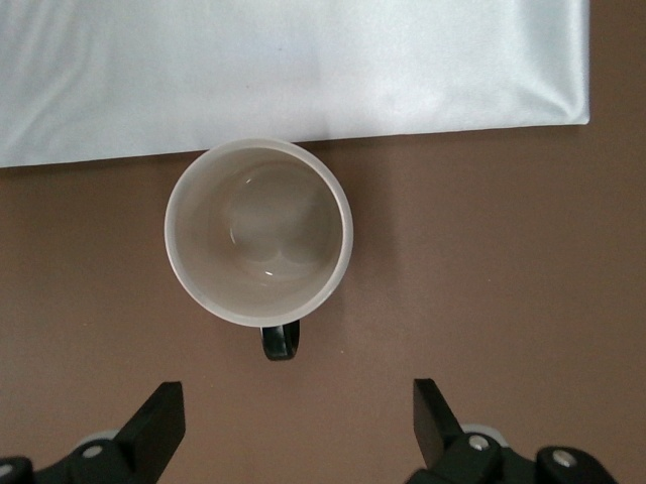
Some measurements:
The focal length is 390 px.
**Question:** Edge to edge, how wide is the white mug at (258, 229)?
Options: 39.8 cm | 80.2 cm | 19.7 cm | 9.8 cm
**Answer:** 9.8 cm

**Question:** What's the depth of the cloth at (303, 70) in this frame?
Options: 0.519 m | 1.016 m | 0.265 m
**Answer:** 0.265 m

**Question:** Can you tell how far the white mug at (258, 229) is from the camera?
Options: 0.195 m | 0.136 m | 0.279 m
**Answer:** 0.279 m

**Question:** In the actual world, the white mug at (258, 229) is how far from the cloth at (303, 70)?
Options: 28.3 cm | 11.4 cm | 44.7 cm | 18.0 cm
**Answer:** 11.4 cm

